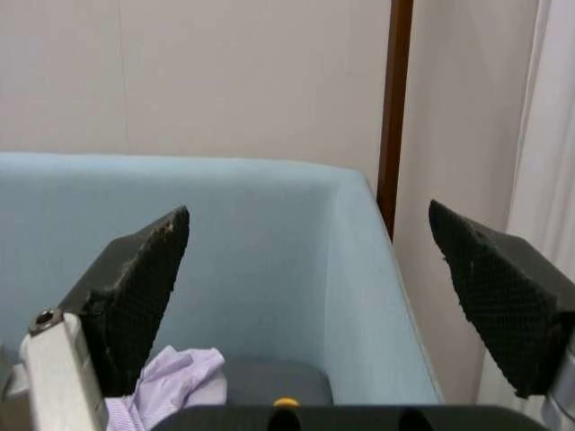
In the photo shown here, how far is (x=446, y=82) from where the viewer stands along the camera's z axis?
0.509 metres

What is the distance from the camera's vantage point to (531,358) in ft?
0.251

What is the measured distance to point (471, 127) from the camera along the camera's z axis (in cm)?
52.2
